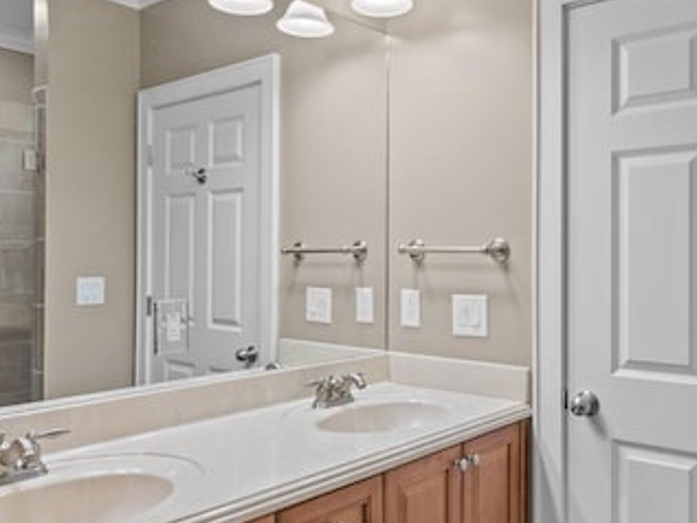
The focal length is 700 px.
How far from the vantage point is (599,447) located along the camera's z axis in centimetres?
184

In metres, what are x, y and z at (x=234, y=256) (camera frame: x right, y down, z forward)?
(-0.31, -0.02, 2.01)

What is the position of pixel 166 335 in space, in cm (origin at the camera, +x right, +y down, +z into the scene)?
(-46, 19, 184)

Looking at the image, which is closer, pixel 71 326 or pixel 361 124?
pixel 71 326

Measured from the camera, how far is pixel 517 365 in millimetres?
2029

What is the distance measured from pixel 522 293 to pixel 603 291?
0.84ft

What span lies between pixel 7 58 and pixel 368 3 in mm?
1050

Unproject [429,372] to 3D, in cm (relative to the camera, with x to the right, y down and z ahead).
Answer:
(27, 36, 225)

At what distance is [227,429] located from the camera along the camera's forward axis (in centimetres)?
178

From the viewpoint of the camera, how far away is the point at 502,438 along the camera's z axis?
190cm

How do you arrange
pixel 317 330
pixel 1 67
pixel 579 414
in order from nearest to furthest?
1. pixel 1 67
2. pixel 579 414
3. pixel 317 330

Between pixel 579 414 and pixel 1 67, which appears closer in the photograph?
pixel 1 67

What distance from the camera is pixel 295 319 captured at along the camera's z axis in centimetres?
219

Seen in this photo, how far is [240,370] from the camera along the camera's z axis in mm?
2009

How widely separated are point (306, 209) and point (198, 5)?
680 mm

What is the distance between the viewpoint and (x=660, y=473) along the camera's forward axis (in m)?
1.73

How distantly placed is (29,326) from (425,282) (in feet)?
3.81

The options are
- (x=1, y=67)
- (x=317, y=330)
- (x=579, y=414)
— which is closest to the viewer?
(x=1, y=67)

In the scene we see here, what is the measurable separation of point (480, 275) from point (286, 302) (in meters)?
0.60

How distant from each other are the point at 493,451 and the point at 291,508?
28.4 inches

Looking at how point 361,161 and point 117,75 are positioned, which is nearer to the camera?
point 117,75

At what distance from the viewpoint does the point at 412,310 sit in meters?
2.30

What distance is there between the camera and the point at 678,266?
1.69 metres
